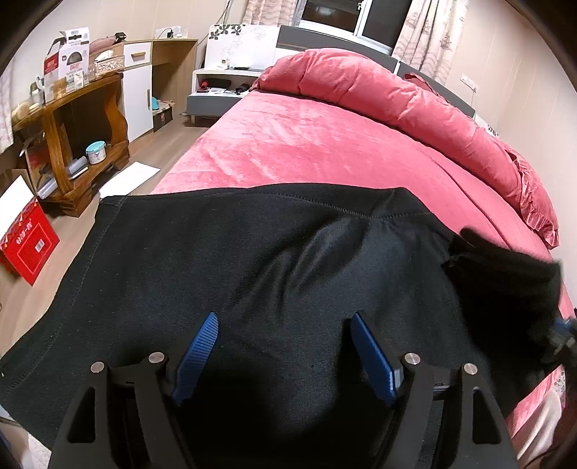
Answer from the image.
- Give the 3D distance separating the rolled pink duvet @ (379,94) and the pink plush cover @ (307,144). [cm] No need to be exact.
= 42
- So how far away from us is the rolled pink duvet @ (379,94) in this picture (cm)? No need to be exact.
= 52
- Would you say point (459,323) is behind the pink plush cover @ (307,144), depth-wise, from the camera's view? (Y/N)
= N
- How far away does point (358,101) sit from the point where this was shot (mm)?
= 553
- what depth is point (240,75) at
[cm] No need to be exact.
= 129
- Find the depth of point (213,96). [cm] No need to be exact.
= 124
